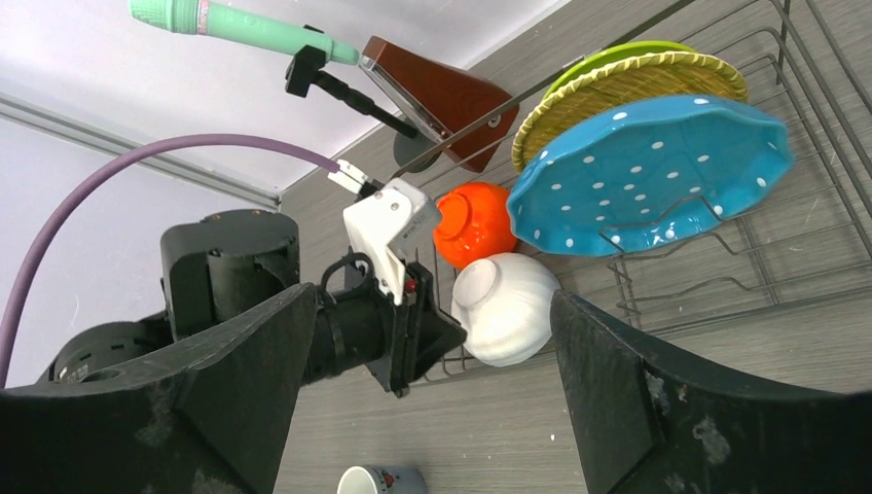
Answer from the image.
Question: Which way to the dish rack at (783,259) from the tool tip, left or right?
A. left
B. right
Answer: B.

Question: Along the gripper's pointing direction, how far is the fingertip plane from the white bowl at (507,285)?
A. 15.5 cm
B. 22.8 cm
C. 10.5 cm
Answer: A.

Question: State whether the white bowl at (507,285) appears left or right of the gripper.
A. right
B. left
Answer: A.

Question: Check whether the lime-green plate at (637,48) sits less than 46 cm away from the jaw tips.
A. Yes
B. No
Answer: A.

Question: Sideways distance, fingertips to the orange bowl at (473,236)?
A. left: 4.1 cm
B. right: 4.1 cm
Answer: B.

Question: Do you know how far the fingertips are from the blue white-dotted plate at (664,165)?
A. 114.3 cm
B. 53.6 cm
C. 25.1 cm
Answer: C.

